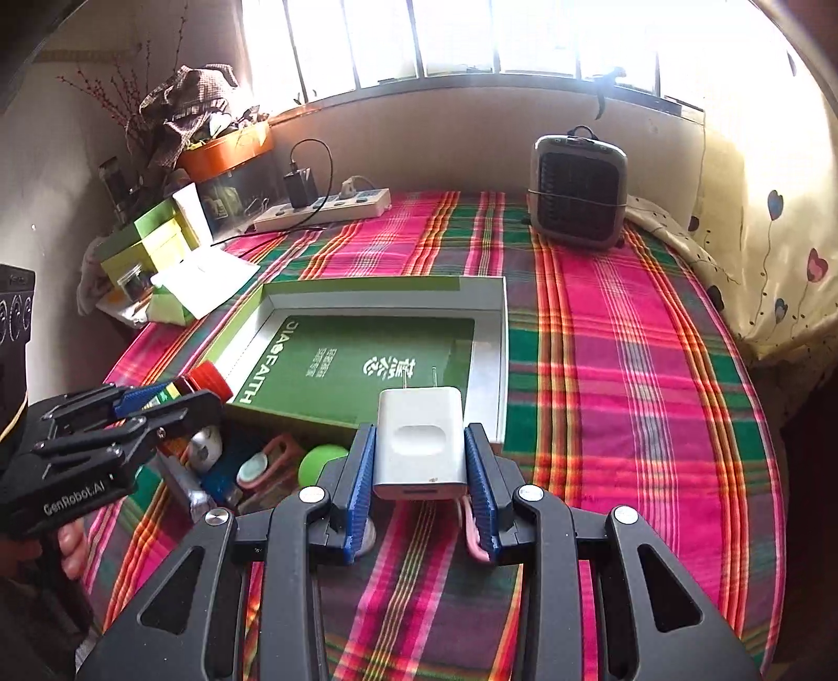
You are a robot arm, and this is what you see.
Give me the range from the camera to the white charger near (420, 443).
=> Around 110 mm.
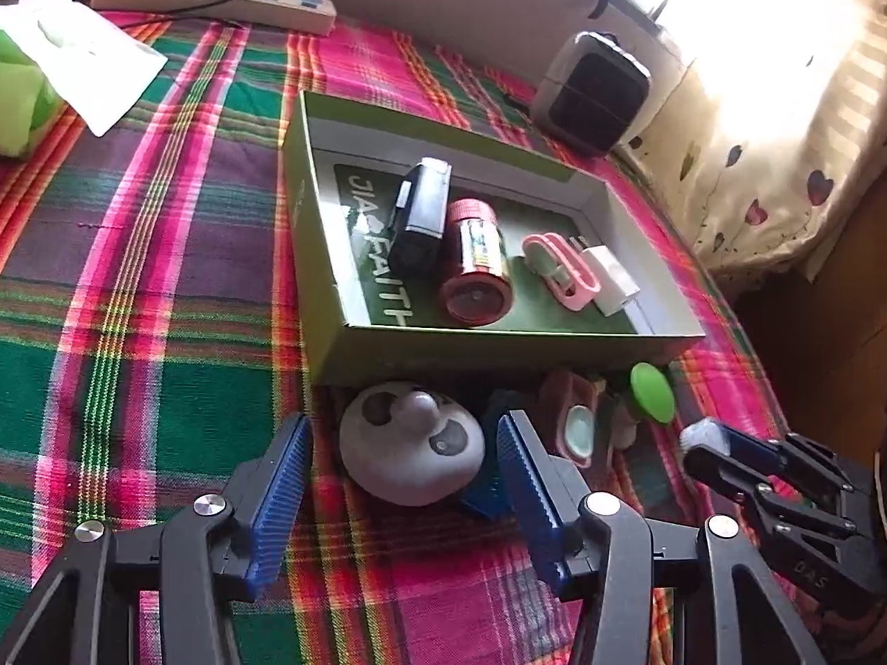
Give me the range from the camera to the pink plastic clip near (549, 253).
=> Around 230 mm.
